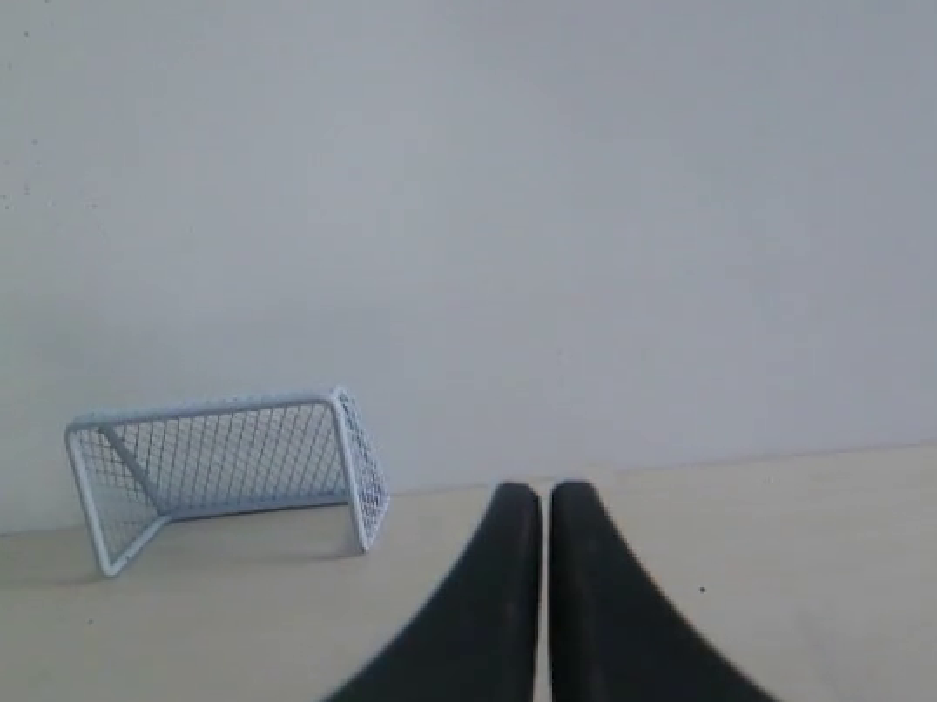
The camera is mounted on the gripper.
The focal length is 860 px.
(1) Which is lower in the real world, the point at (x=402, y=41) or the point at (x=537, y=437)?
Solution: The point at (x=537, y=437) is lower.
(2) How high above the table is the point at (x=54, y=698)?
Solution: Its height is 0.0 centimetres.
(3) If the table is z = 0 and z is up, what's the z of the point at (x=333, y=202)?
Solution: It's 24.6 centimetres up.
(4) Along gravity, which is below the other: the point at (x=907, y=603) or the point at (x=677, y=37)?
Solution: The point at (x=907, y=603) is lower.
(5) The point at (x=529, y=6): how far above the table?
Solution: It's 36.4 centimetres up.
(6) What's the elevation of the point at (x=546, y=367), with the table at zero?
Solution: Its height is 9.8 centimetres.
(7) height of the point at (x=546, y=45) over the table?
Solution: It's 33.7 centimetres up.
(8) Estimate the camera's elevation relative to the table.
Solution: It's 32.1 centimetres up.
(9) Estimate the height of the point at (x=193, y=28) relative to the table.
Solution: It's 37.6 centimetres up.
